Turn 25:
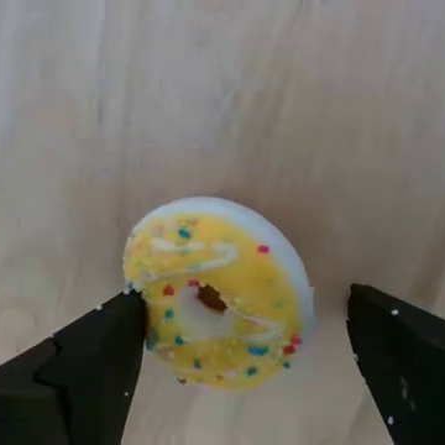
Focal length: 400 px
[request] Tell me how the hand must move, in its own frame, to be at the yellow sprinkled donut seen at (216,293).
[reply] Approximately 0.8 cm left, 0.7 cm up and 1.2 cm back.
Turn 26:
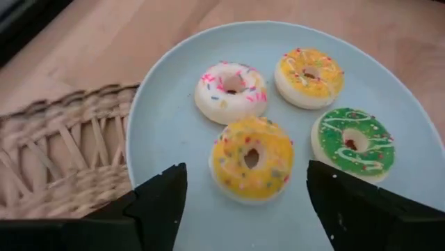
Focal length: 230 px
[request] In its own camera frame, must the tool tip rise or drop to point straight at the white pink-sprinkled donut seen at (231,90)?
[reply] I'd say up.
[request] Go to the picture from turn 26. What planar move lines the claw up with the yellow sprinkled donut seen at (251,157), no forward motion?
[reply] Move 0.4 cm right and 0.0 cm up.
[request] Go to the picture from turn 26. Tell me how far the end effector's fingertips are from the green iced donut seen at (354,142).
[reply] The green iced donut seen at (354,142) is 6.4 cm away.
